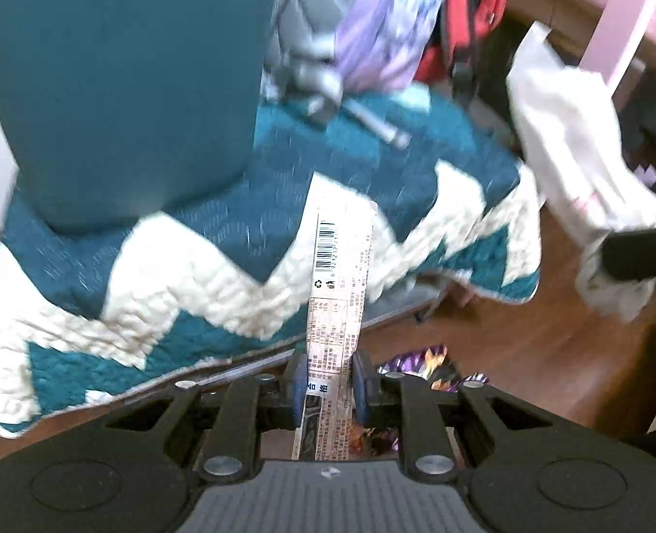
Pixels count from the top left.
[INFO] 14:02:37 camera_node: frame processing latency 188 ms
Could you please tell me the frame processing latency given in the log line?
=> The frame processing latency is 188 ms.
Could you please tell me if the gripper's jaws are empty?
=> No, they're holding a wrapper.
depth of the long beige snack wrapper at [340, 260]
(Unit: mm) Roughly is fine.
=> 126mm.
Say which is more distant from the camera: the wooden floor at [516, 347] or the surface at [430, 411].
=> The wooden floor at [516, 347].
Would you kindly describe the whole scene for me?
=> A black gripper at the bottom of the view is holding a long, light-coloured wrapper covered in small print. Behind it, a quilt with a blue, teal and white zigzag pattern has a large dark teal object and some fabric items resting on it. A brown wooden floor is visible below, with a shiny, colourful wrapper on it and a white plastic bag hanging to the right.
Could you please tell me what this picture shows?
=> A black two-fingered gripper holds a long, pale printed wrapper with a barcode in front of a blue, teal and white quilt.
